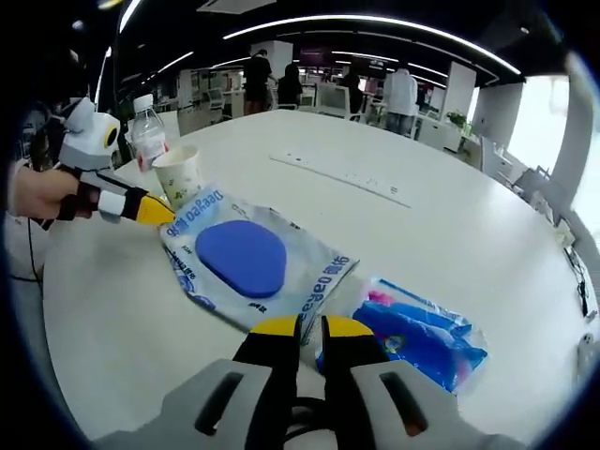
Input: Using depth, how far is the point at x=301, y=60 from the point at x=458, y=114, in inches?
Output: approximately 107.6in
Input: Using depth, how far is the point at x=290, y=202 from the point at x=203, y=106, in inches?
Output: approximately 222.2in
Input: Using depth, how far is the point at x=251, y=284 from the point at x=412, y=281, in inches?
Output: approximately 6.4in
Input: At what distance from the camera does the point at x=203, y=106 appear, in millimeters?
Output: approximately 4010mm
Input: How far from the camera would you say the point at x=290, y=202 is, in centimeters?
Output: approximately 27.6cm
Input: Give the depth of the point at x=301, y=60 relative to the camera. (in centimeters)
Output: approximately 248.1cm
